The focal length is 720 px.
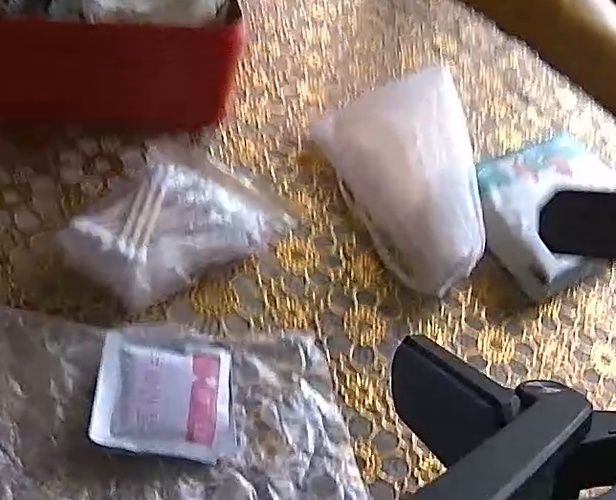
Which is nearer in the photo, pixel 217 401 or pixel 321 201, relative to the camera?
pixel 217 401

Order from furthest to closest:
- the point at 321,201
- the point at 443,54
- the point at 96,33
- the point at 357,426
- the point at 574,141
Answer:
the point at 443,54
the point at 574,141
the point at 321,201
the point at 96,33
the point at 357,426

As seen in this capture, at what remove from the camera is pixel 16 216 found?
0.301 m

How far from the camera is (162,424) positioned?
0.802ft

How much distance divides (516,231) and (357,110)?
10.8 centimetres

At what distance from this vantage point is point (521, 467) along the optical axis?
79mm

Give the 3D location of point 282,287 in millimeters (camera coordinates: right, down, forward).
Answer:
(-11, 16, 318)

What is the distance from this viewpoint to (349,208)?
364mm

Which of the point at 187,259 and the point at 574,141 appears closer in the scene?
the point at 187,259

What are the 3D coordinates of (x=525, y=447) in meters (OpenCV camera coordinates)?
(0.027, 0.024, 0.083)

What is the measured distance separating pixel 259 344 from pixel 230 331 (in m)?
0.014

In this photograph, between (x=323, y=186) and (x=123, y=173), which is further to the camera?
(x=323, y=186)

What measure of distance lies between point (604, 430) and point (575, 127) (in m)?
0.438

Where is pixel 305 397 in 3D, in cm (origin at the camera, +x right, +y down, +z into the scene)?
(0.0, 5.8, 28.1)

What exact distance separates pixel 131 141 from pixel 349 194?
11.5 cm

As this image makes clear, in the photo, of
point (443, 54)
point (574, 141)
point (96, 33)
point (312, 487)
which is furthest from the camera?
point (443, 54)

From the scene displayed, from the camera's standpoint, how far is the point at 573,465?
0.291 ft

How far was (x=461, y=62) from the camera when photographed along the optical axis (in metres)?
0.503

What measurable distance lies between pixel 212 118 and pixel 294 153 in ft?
0.156

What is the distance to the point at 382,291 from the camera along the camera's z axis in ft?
1.094

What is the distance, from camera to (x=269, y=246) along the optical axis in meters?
0.333

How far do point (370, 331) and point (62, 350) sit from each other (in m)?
0.132

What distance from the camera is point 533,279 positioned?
1.144 ft
